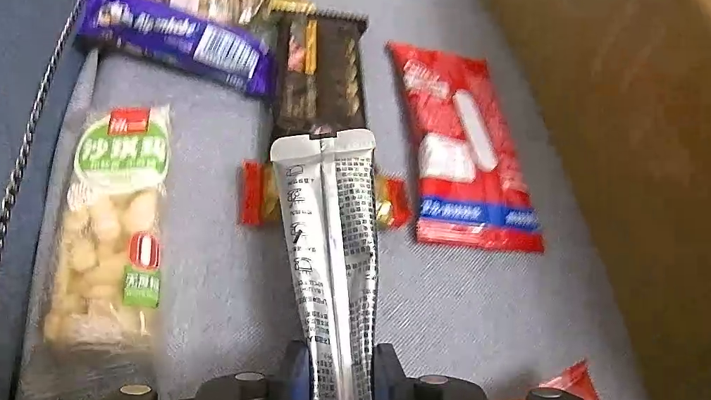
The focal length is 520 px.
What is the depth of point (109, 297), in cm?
15.8
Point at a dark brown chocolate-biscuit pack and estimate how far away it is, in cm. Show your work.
Position in the image: (320, 75)
Edges: (275, 73), (362, 73)
Apparent size = 362 − 275 = 87 px
Real size ≈ 4.4 cm
Depth = focal length × real size / apparent size = 520 × 4.4 / 87 = 26.3 cm
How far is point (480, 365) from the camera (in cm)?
19.9
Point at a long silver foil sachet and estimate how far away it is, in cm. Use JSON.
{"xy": [331, 265], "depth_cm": 16.3}
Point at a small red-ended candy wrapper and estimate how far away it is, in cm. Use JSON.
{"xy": [254, 196], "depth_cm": 21.5}
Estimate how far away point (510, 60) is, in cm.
31.7
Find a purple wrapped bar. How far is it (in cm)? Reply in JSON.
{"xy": [176, 40], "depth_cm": 23.7}
